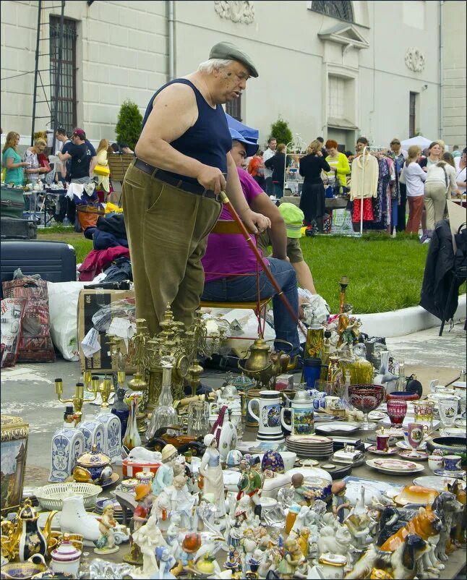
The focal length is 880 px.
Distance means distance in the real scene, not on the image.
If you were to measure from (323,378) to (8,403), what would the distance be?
5.68 ft

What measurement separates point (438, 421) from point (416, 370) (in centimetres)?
144

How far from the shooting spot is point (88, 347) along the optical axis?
5.48 m

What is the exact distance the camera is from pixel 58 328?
232 inches

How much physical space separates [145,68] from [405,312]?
1115cm

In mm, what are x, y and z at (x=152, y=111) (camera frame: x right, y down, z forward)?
(-379, -831, 4105)

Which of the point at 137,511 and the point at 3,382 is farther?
the point at 3,382

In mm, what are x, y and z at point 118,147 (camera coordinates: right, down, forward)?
(-1919, -2364, 14648)

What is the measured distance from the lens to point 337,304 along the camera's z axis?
24.0 ft

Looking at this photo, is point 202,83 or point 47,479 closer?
point 47,479

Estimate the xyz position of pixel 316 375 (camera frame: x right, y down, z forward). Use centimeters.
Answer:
(47, 48, 497)

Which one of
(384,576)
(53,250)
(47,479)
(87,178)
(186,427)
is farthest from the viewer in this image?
(87,178)

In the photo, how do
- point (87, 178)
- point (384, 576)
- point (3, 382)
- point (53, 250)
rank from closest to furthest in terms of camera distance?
point (384, 576)
point (3, 382)
point (53, 250)
point (87, 178)

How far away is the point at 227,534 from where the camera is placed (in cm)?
275

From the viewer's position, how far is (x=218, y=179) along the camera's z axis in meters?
4.08

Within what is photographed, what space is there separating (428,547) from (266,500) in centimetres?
67

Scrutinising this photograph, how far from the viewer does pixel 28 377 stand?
540cm

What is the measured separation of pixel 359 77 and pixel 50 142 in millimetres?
11962

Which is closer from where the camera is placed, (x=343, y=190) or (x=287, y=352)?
(x=287, y=352)

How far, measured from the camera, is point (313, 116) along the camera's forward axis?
74.0 ft

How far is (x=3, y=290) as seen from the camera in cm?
598

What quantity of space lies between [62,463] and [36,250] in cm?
320

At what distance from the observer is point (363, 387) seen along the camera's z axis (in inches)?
177
